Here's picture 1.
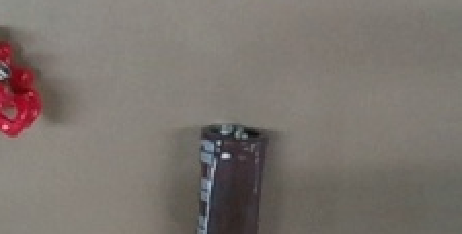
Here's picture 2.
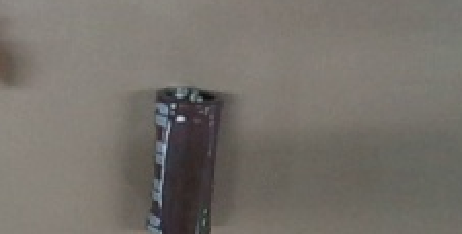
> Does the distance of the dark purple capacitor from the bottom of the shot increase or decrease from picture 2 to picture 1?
decrease
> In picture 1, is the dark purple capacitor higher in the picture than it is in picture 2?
no
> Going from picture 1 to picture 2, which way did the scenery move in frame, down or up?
up
